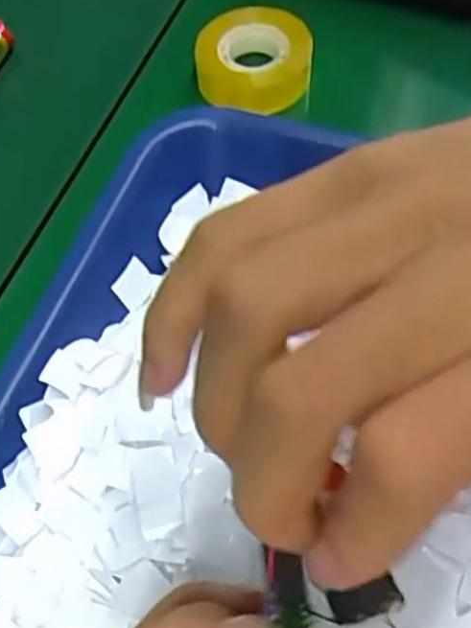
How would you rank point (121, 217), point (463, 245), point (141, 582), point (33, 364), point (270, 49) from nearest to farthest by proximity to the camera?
point (463, 245) → point (141, 582) → point (33, 364) → point (121, 217) → point (270, 49)

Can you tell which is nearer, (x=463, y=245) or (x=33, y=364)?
(x=463, y=245)

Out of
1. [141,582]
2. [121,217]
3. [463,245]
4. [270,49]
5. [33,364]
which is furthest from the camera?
[270,49]

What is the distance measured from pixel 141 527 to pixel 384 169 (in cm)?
14.5

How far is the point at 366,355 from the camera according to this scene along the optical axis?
121 millimetres

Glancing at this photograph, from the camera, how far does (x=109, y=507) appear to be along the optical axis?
23.7 centimetres

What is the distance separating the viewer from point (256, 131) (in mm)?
317

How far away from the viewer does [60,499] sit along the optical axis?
243mm

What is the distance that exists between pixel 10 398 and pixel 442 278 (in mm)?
171

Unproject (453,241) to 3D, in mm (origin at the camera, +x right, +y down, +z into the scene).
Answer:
(39, -13, 131)

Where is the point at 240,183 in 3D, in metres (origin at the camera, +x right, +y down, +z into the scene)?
(0.002, -0.057, 0.319)

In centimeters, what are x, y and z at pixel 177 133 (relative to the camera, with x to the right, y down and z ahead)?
(-2.6, -7.9, 31.6)

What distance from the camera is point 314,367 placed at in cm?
12.1

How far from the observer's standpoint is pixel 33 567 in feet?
0.76

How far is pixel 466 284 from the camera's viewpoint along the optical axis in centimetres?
12.3

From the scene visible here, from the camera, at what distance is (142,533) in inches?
9.12

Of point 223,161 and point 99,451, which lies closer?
point 99,451

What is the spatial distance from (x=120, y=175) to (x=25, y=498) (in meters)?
0.14

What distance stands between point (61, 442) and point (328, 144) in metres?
0.17

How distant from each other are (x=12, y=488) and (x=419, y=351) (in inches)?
6.78

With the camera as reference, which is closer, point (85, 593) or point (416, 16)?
point (85, 593)

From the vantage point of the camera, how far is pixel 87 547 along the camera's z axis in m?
0.23

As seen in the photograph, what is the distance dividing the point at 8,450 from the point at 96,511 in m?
0.04
